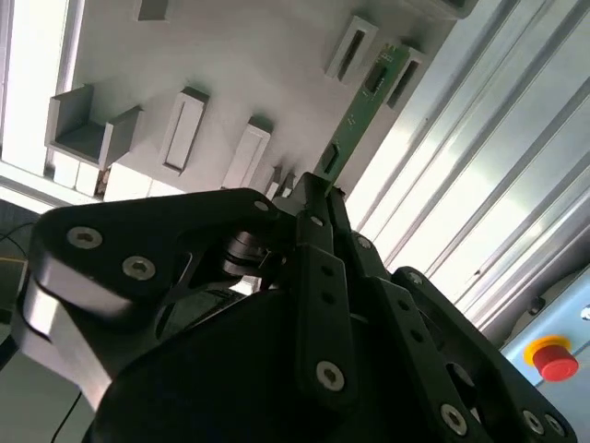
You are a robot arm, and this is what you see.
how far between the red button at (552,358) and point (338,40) Approximately 29.3 cm.
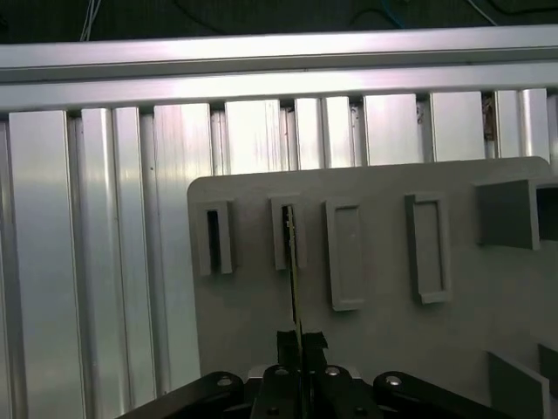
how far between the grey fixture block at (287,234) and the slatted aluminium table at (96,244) Approximately 10.8 cm.
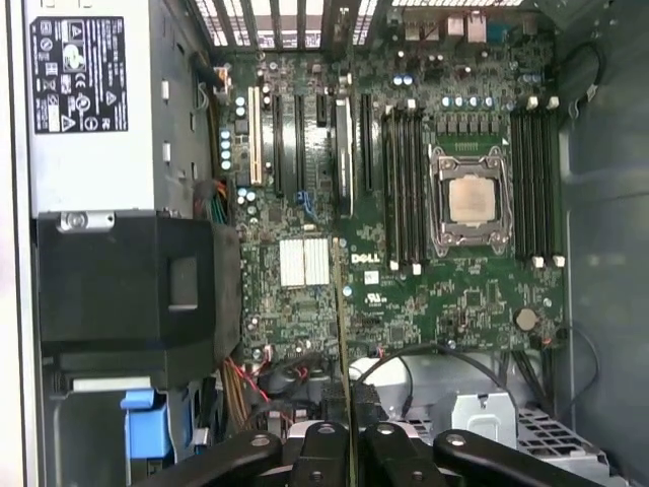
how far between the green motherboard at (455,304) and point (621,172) Approximately 17.1 cm.
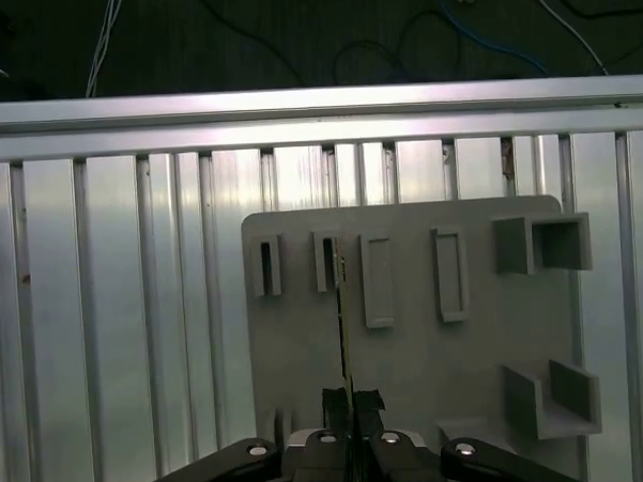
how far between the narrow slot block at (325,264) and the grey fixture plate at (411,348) Approximately 7.9 cm.
